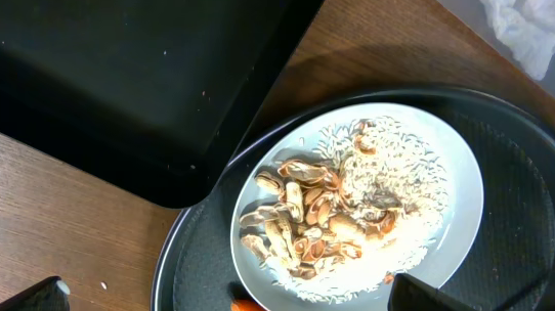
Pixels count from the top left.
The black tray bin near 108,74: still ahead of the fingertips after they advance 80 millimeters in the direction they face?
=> Yes
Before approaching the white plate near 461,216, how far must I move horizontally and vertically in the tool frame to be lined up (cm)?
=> Right 17.8 centimeters, down 6.8 centimeters
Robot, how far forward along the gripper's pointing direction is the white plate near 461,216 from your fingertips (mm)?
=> 144 millimeters
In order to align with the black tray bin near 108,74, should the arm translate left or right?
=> Left
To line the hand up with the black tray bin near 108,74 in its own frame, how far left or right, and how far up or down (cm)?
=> Left 7.8 centimeters, up 3.7 centimeters
